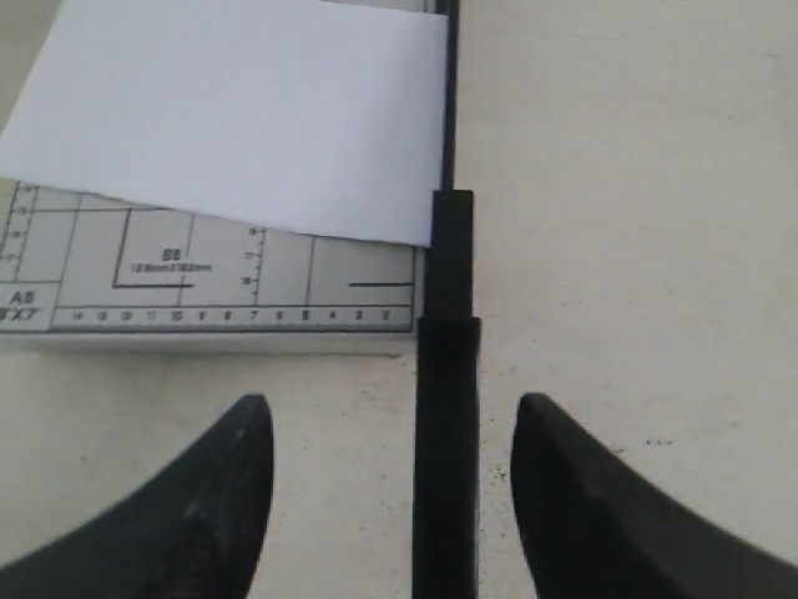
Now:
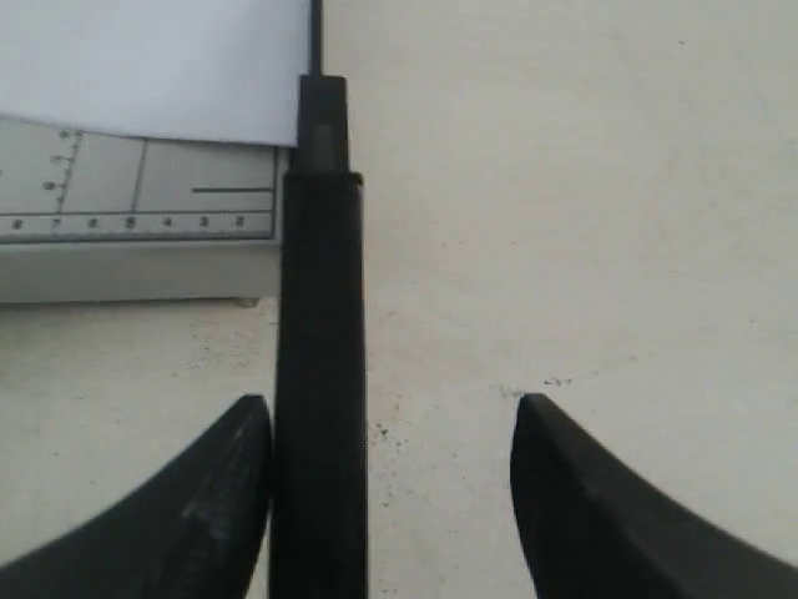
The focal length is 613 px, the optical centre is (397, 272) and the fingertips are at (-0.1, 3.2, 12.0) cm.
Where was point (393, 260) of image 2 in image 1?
[515, 317]
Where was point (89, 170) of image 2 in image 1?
[273, 265]
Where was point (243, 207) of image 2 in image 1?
[389, 301]
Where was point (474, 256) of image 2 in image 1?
[590, 316]
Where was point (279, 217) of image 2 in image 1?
[417, 313]
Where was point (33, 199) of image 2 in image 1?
[235, 292]
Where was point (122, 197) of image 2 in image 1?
[299, 291]
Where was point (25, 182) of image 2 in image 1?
[228, 277]
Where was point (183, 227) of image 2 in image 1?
[344, 320]
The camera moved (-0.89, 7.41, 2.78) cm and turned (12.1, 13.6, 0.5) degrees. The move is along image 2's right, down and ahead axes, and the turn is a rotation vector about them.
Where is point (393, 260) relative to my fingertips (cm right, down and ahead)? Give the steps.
Same point in image 1: (515, 317)
Lens distortion: small
Without the rotation = (515, 317) rotated by (-12.1, -13.6, -0.5) degrees = (370, 449)
Disparity in y = 449 - 260 = 189 px
Pixels from centre = 449 - 272 = 177 px
Depth = (focal length · move down - pixels from centre · move ahead) / disparity = (613 · 7.41 - 177 · 2.78) / 189 = (4542.33 - 492.06) / 189 = 4050.27 / 189 = 21.4 cm
Right of the camera = (x - centre x) · depth / focal length = (393 - 397) · 21.4 / 613 = -0.1 cm
Down from the camera = (y - centre y) · depth / focal length = (260 - 272) · 21.4 / 613 = -0.4 cm
Offset = (right, down, depth) - fingertips = (-0.1, -0.4, 21.4) - (-0.1, 3.2, 12.0) = (0.0, -3.6, 9.4) cm
Would closing now pinch that exact spot? no
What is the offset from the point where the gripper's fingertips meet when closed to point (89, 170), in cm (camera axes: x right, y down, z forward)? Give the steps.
Same point in image 1: (273, 265)
Lens distortion: small
Without the rotation = (273, 265) rotated by (-12.1, -13.6, -0.5) degrees = (106, 404)
Disparity in y = 404 - 170 = 234 px
Pixels from centre = 404 - 272 = 132 px
Depth = (focal length · move down - pixels from centre · move ahead) / disparity = (613 · 7.41 - 132 · 2.78) / 234 = (4542.33 - 366.96) / 234 = 4175.37 / 234 = 17.8 cm
Right of the camera = (x - centre x) · depth / focal length = (89 - 397) · 17.8 / 613 = -8.9 cm
Down from the camera = (y - centre y) · depth / focal length = (170 - 272) · 17.8 / 613 = -3.0 cm
Offset = (right, down, depth) - fingertips = (-8.9, -3.0, 17.8) - (-0.1, 3.2, 12.0) = (-8.8, -6.2, 5.8) cm
Would closing now pinch that exact spot? no
